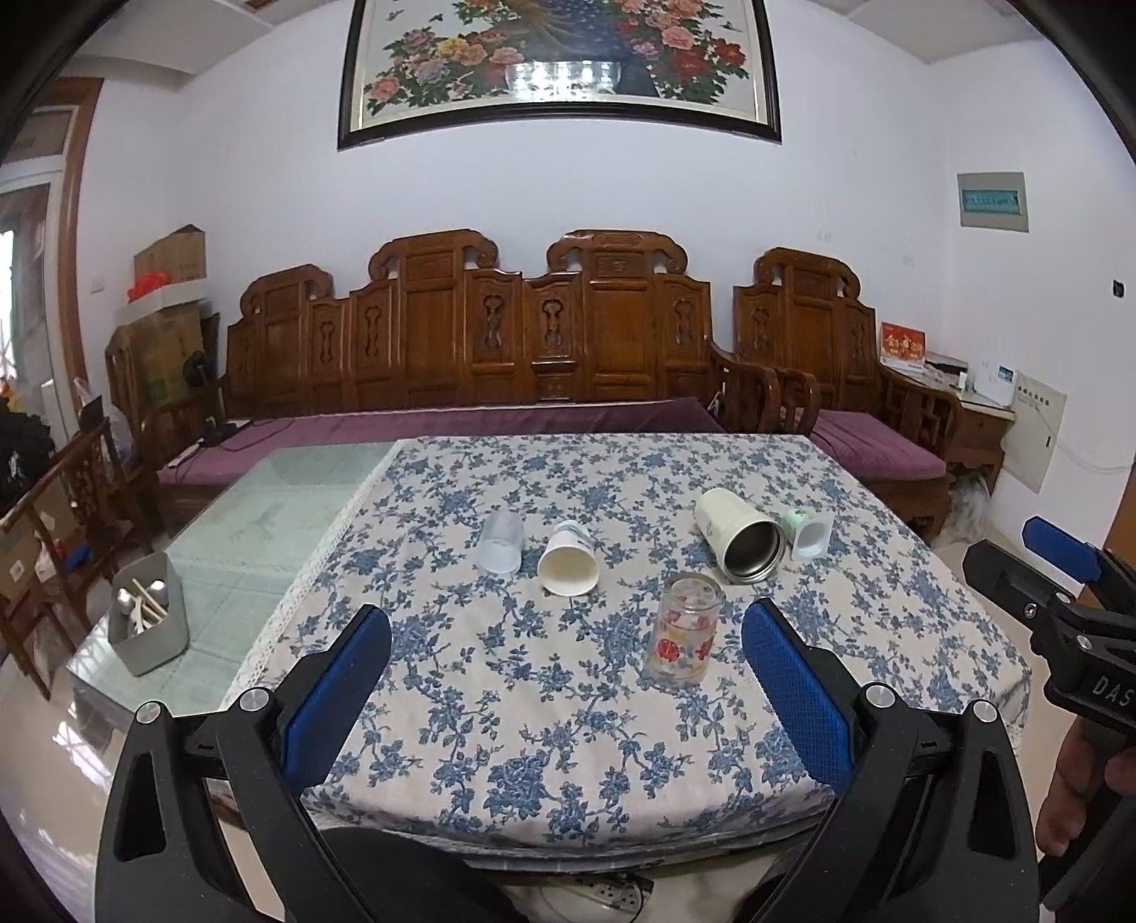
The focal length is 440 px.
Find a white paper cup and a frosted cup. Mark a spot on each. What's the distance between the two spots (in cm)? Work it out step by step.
White paper cup: pixel (569, 566), depth ≈ 49.6 cm
Frosted cup: pixel (499, 544), depth ≈ 53.1 cm
Difference across the image ≈ 8.8 cm
Depth difference = 53.1 − 49.6 = 3.5 cm
Distance = √(difference across the image² + depth difference²) = √(8.8² + 3.5²) = 9.5 cm
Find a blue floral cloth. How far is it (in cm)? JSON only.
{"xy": [569, 725], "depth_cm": 34.8}
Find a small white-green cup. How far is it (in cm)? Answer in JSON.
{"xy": [810, 534], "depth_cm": 54.1}
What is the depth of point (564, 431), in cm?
129.9
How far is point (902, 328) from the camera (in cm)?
143.7
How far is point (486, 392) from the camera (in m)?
1.56
